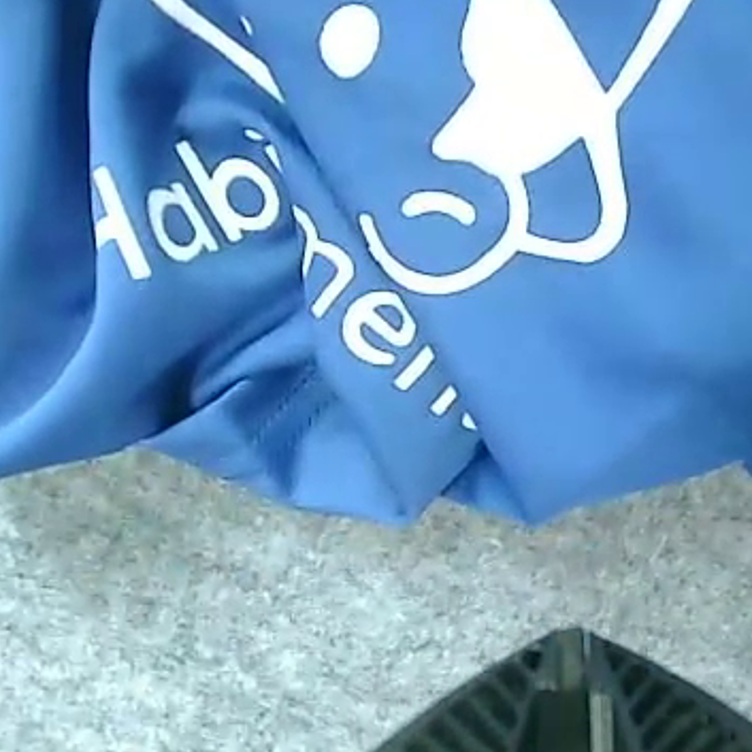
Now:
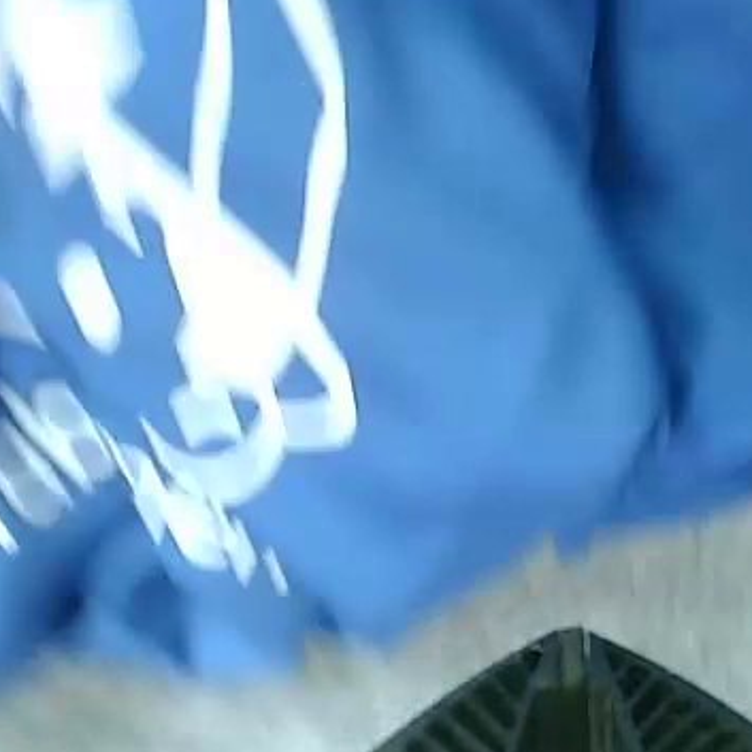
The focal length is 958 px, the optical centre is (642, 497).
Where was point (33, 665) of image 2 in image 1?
[119, 442]
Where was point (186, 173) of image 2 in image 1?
out of view
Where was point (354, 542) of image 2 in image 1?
[560, 389]
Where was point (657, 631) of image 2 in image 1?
out of view
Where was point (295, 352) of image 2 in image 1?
[577, 146]
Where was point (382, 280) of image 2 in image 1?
[718, 83]
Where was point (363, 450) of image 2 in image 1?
[613, 284]
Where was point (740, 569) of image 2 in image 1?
out of view
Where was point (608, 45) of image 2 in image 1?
out of view
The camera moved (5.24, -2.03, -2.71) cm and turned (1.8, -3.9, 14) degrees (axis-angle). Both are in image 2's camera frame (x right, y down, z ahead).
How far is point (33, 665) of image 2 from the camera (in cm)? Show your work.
In image 1: (119, 442)
Lens distortion: small
With the camera's turn undone = (119, 442) rotated by (-1.8, 3.9, -14) degrees = (206, 589)
Parallax in x = 206 - 33 = 173 px
Pixels from centre = 206 - 642 = -436 px
Depth = (focal length · move right - pixels from centre · move ahead) / parallax = (958 · 5.24 - (-436) · (-2.71)) / 173 = (5019.92 - 1181.56) / 173 = 3838.36 / 173 = 22.2 cm
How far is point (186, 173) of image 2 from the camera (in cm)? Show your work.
In image 1: out of view, so can't triangulate
Depth by eye ≈ 16.5 cm
